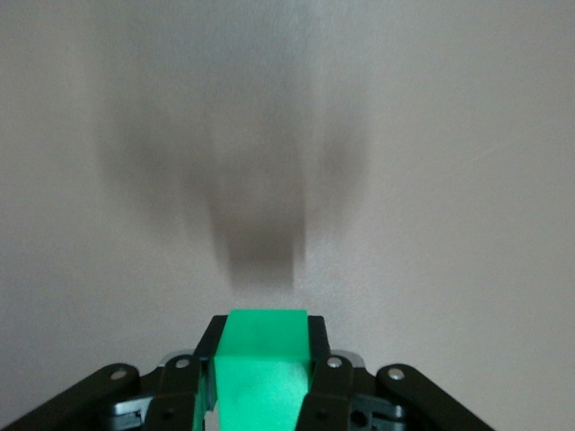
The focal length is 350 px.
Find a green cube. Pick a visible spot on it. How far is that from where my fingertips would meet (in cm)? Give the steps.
Where the fingertips would meet: pixel (268, 350), depth ≈ 16.4 cm
Green cube: pixel (263, 364), depth ≈ 11.7 cm
Forward = object depth − fingertip depth = 11.7 − 16.4 = -4.7 cm
Right of the fingertips ≈ 0.1 cm
Down from the fingertips ≈ -1.4 cm
Straight-line distance = √(forward² + right² + down²) = √((-4.7)² + 0.1² + (-1.4)²) = 4.9 cm
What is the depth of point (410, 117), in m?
0.178
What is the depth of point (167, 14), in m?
0.167
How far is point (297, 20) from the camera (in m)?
0.168
